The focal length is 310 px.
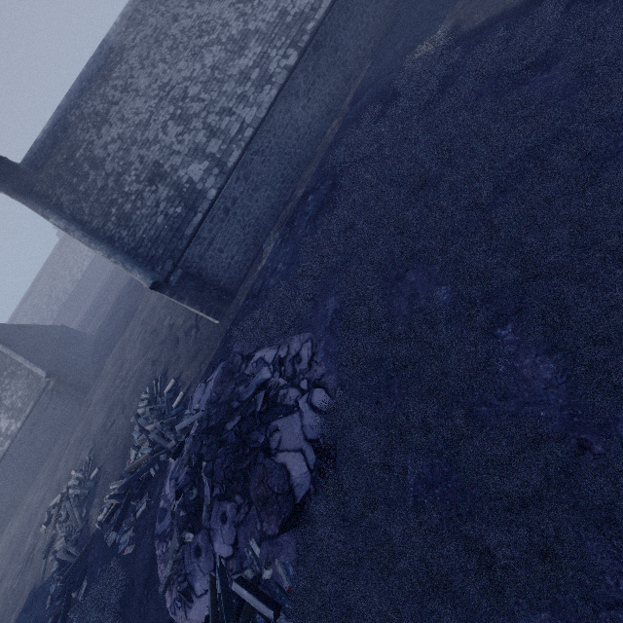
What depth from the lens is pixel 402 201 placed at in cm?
841

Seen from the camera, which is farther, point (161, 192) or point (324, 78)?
point (324, 78)

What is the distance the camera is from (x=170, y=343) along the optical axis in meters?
17.3

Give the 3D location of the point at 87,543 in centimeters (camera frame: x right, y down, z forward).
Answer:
(-934, 966, 1296)

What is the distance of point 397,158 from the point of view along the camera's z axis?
9.37 meters

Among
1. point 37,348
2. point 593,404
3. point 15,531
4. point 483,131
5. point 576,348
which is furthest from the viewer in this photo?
point 37,348

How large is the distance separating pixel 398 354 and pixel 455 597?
369 cm

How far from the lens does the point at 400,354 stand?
6363 mm

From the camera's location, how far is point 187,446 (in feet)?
34.0

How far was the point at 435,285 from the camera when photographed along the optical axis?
691 cm

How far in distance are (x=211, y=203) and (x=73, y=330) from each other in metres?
32.6

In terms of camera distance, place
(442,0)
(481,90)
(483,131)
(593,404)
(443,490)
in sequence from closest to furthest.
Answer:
(593,404)
(443,490)
(483,131)
(481,90)
(442,0)

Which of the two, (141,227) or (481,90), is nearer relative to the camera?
(481,90)

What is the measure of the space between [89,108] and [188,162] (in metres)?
5.82

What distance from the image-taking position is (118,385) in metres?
20.7

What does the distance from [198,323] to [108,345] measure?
18617 mm

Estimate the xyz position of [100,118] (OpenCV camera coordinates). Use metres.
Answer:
(-9.43, -8.65, 13.94)

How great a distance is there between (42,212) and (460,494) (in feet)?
58.2

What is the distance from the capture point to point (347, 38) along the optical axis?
1445 cm

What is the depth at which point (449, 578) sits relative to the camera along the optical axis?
4.20 meters

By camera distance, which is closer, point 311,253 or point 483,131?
point 483,131

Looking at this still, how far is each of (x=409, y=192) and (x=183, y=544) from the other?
441 inches

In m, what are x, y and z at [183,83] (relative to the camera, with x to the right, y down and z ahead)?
(-5.63, -10.05, 13.71)
